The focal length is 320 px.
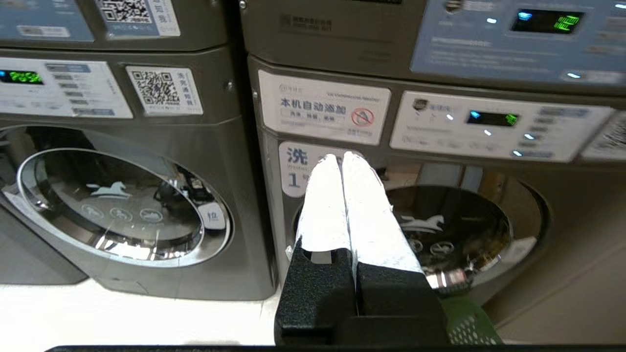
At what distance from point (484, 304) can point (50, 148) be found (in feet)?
3.963

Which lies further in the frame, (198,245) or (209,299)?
(209,299)

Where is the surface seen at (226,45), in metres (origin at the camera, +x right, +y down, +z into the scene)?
(-0.131, -0.193, 0.473)

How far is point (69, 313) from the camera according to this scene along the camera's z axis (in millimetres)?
1147

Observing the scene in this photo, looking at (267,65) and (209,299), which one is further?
(209,299)

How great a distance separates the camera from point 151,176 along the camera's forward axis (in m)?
0.678

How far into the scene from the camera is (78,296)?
1.189m

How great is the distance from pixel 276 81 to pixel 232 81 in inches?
3.98

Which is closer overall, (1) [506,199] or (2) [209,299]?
(1) [506,199]

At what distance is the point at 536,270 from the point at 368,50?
2.520ft

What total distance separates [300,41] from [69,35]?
12.45 inches

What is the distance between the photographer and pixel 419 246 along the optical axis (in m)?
0.754

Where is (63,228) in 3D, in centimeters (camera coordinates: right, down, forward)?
(-65.6, 13.6, 82.8)

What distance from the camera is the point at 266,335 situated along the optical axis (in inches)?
43.46

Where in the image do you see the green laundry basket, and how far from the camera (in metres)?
[467,325], 0.962 metres

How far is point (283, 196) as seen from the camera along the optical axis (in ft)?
2.147

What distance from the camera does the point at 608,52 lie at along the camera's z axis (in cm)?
37.3

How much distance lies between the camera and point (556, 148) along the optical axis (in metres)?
0.488
